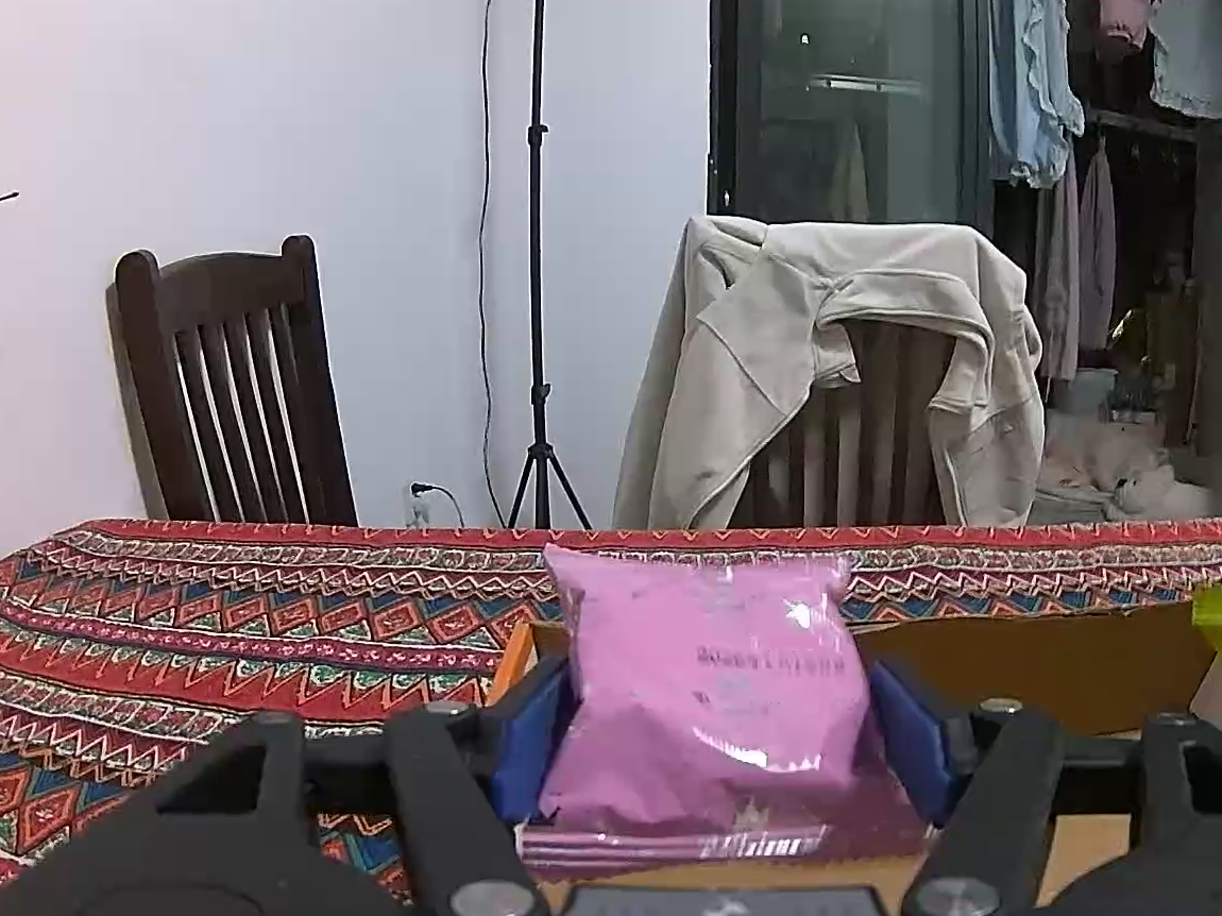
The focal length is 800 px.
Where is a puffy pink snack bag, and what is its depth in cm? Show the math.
Pixel: (709, 688)
Edge pixels: (577, 689), (868, 693)
Apparent size = √((868 - 577)² + (693 - 689)²) = 291 px
Real size ≈ 5.0 cm
Depth = focal length · real size / apparent size = 800 · 5.0 / 291 = 13.7 cm
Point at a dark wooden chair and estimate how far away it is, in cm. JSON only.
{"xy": [225, 383], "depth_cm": 74.5}
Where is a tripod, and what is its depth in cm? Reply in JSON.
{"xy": [537, 192], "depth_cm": 155.2}
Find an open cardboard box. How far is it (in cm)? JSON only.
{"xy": [1044, 672], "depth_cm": 31.1}
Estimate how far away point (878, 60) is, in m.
1.760
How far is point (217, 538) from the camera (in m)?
0.510
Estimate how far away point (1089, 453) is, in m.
3.149
